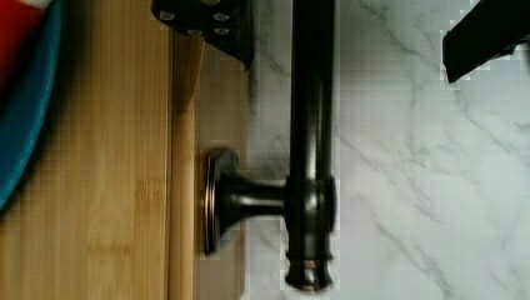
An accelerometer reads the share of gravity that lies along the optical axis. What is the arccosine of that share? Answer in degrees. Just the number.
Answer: 12
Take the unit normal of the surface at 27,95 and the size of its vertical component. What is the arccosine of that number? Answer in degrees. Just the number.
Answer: 23
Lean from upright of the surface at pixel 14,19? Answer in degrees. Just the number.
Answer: 22
